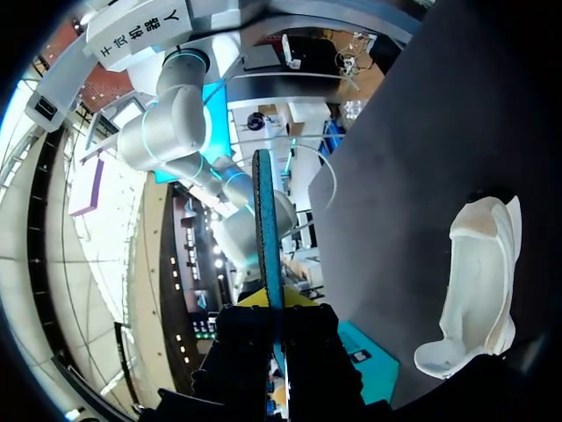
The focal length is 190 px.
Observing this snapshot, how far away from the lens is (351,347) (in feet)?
1.422

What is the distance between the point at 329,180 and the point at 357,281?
1.257 ft

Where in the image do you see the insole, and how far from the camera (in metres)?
(265, 212), 0.089 metres

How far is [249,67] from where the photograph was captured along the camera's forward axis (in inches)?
50.13

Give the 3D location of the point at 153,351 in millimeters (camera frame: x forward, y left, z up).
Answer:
(3459, 3789, -4080)

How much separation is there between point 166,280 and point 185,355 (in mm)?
2758

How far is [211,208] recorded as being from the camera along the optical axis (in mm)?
5906

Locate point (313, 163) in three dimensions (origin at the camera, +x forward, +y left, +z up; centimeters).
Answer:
(294.8, -57.3, 86.4)

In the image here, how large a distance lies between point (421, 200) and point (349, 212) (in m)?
0.303

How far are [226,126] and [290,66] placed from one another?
3.215ft

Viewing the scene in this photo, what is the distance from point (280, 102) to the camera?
1.647m

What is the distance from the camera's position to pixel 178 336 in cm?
449.5

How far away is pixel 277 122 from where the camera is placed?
248.2 cm

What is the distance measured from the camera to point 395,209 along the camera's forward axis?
1.109 feet

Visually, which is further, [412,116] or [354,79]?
[354,79]

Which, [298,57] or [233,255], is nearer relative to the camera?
[233,255]

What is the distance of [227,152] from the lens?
1.266 meters

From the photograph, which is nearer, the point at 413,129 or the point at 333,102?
the point at 413,129

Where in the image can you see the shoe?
(479, 273)
